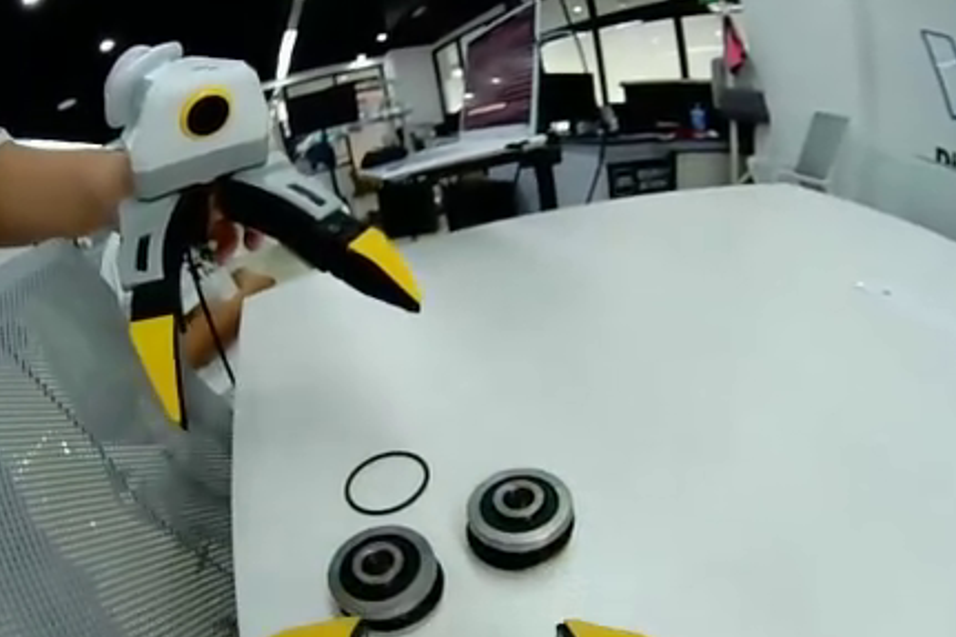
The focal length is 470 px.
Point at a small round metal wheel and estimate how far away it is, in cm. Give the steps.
Pixel: (517, 509)
Opposite edges: (469, 519), (573, 519)
Apparent span = 573 - 469 = 104 px
True span ~ 4.0 cm
Distance = focal length * true span / apparent span = 470 * 4.0 / 104 = 18.1 cm
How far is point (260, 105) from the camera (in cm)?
19.1
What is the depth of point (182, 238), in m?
0.20
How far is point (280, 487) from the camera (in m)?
0.23
